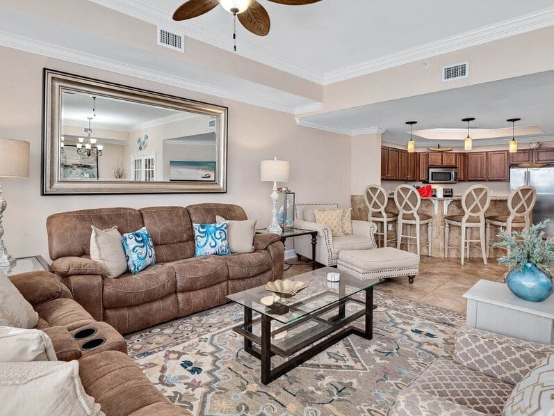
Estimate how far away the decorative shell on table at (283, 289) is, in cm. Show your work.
Edge pixels: (265, 289), (307, 285)
Physical size ≈ 32.1 cm
Size in pixels = √((307 - 265)² + (289 - 285)²) = 42 px
Focal length ≈ 330 px
Depth = focal length × physical size / size in pixels = 330 × 32.1 / 42 = 252.2 cm
